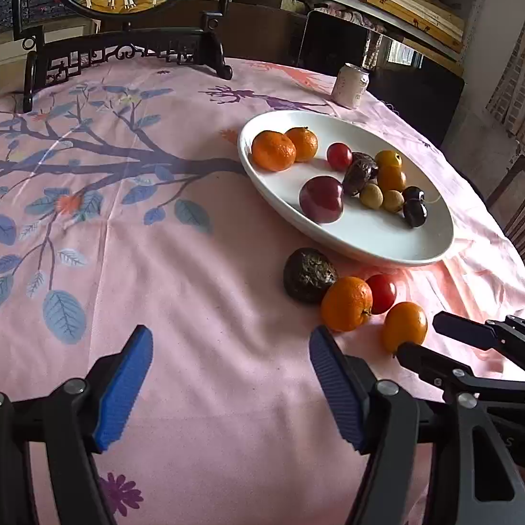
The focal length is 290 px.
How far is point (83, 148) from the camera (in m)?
0.285
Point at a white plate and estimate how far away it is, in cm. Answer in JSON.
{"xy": [369, 235], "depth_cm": 25.6}
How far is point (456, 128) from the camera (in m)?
1.206
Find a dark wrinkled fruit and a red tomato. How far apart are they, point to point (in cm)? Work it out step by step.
Dark wrinkled fruit: pixel (310, 274), depth ≈ 19.5 cm
Red tomato: pixel (382, 287), depth ≈ 19.6 cm
Gap across the image ≈ 5.9 cm
Depth gap = 19.6 - 19.5 = 0.1 cm
Distance = √(gap across the image² + depth gap²) = √(5.9² + 0.1²) = 5.9 cm
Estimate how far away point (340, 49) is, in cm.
98.1
